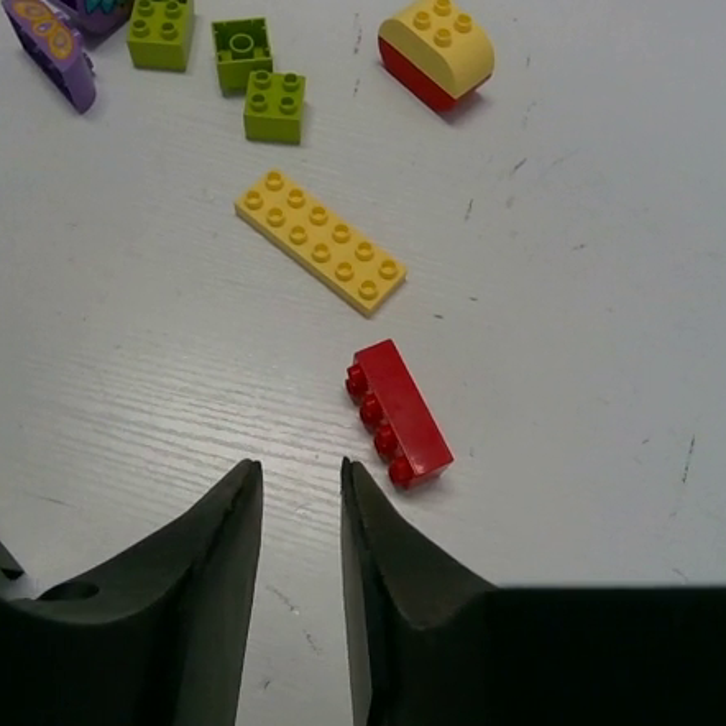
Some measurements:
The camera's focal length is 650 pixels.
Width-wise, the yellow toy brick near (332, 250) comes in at 0.03 metres.
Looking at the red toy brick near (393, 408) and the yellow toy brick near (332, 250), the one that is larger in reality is the yellow toy brick.
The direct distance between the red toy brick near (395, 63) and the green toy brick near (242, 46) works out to 0.09 metres.
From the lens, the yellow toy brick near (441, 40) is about 0.34 metres away.
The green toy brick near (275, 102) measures 0.03 metres across.
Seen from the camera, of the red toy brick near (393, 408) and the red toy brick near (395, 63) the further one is the red toy brick near (395, 63).
